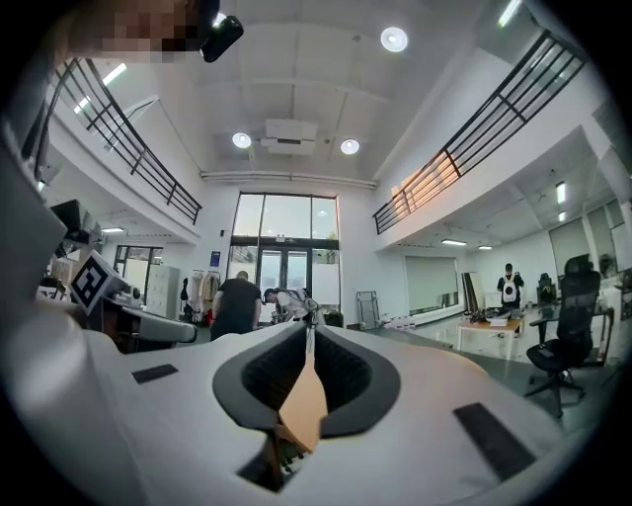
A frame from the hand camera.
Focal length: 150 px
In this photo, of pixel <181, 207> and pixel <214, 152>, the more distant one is pixel <214, 152>.
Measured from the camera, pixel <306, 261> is 4.51 m away.
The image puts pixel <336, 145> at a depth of 4.43 m.
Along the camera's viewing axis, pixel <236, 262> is 4.29 m out.
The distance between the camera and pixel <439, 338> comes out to 2.66 m.
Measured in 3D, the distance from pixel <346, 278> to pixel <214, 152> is 6.26 m.
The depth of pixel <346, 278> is 4.27 m.
